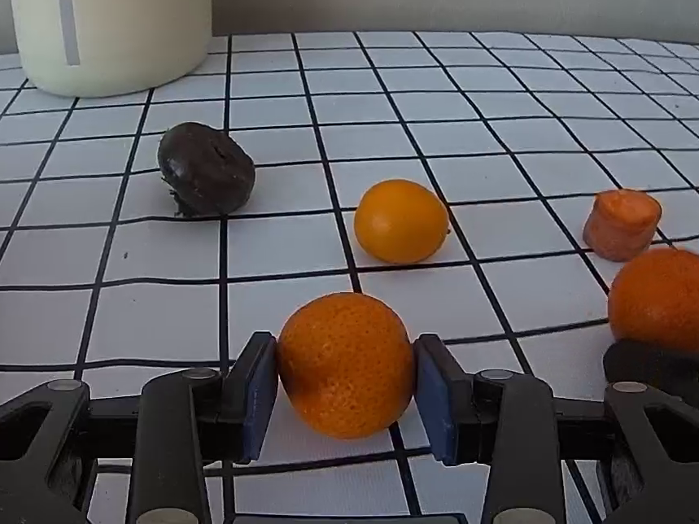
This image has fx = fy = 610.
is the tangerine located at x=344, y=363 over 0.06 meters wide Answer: no
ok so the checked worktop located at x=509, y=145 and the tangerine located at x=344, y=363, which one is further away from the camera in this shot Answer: It would be the checked worktop.
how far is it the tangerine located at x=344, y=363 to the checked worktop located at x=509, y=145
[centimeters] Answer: ~21.0 centimeters
